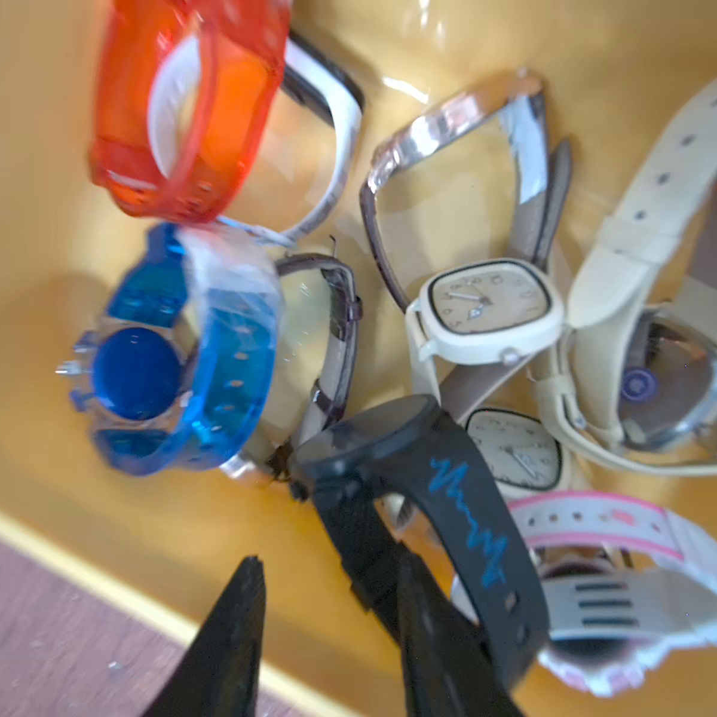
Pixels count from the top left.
> What forward distance along the tool axis separates the fingertips from the watch @ (400, 446)?
Approx. 1.3 cm
> For alignment with the watch @ (400, 446), how much vertical motion in the tool frame does the gripper need?
Up 2.8 cm
> To center the gripper on the watch @ (400, 446), go left or right?
Right
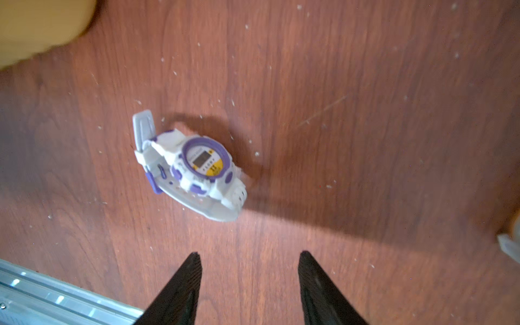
> What forward distance along the tool axis separates the fingertips from the watch?
Approx. 1.3 cm
> For alignment with the watch, how much vertical motion in the tool frame does the gripper need?
Up 4.6 cm
> To center the gripper on the watch, go left or right?
Left
